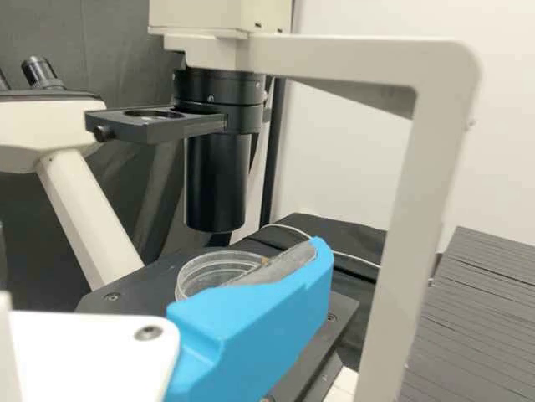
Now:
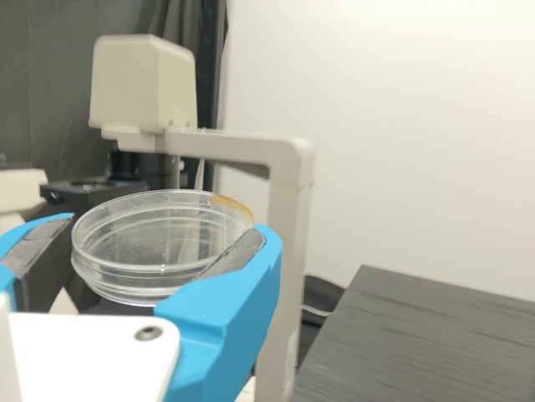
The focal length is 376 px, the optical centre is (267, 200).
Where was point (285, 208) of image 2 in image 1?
[436, 159]
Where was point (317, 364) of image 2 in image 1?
[420, 356]
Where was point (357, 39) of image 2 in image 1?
out of view
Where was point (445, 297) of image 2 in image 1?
out of view
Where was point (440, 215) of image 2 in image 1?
out of view
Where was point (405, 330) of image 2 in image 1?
[526, 316]
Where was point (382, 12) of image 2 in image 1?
out of view
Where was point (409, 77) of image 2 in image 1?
out of view
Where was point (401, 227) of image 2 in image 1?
[504, 182]
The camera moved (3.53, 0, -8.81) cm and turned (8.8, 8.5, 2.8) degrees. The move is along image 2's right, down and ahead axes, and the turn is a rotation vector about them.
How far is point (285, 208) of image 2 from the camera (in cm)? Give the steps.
Match in image 1: (436, 159)
Lens distortion: small
With the camera's turn undone = (436, 159) rotated by (-8.8, -8.5, -2.8) degrees = (371, 211)
Shift in x = 371 - 285 = 86 px
Pixels from centre = 371 - 267 = 104 px
Depth = (focal length * move right - pixels from centre * move ahead) / shift = (376 * 3.53 - 104 * (-8.81)) / 86 = (1327.28 - (-916.24)) / 86 = 2243.52 / 86 = 26.1 cm
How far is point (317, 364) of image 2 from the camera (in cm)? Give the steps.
Match in image 1: (420, 356)
Lens distortion: small
With the camera's turn undone = (420, 356) rotated by (-8.8, -8.5, -2.8) degrees = (376, 412)
Shift in x = 376 - 317 = 59 px
Pixels from centre = 376 - 267 = 109 px
Depth = (focal length * move right - pixels from centre * move ahead) / shift = (376 * 3.53 - 109 * (-8.81)) / 59 = (1327.28 - (-960.29)) / 59 = 2287.57 / 59 = 38.8 cm
